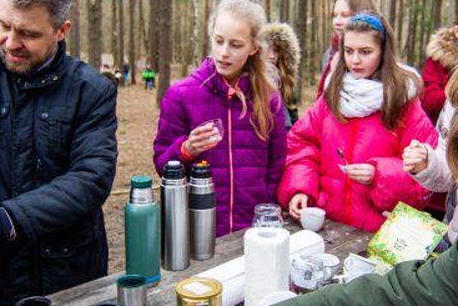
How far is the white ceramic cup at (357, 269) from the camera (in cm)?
206.8
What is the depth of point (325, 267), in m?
2.11
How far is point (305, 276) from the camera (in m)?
2.02
